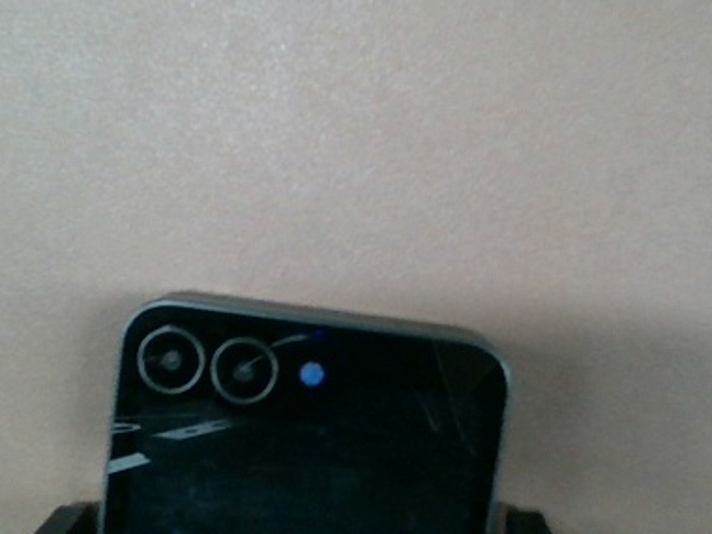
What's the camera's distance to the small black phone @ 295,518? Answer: 132 mm.
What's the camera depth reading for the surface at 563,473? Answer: 148 mm.
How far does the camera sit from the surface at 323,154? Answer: 144 mm.
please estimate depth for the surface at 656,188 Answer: 144 mm.
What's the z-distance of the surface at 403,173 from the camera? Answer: 144 mm.
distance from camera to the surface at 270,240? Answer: 145 mm.
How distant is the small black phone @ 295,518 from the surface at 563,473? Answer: 56 mm.
